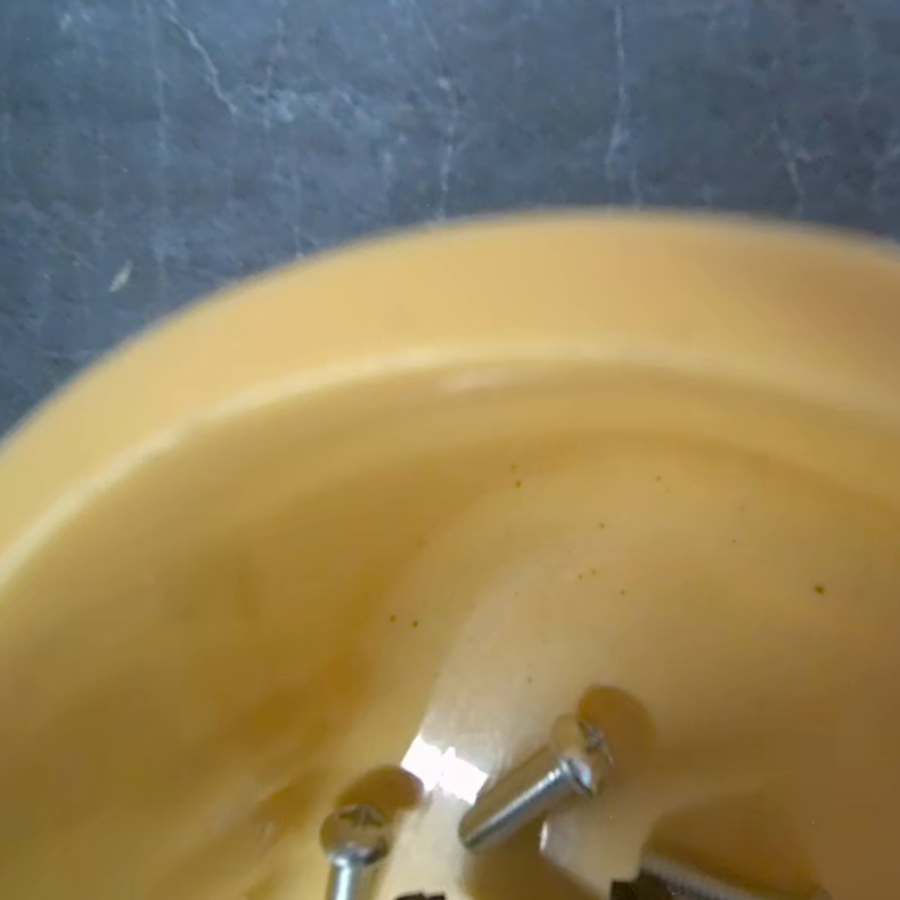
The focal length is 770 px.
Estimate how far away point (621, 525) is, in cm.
9.6
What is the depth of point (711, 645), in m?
0.094
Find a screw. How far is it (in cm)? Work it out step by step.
Location: (564, 774)
Endpoints: (474, 851), (600, 733)
Size in the image = √((600 − 474)² + (851 − 733)²) = 173 px
Real size ≈ 2.4 cm
Distance = focal length × real size / size in the image = 770 × 2.4 / 173 = 10.7 cm
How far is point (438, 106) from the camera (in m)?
0.098
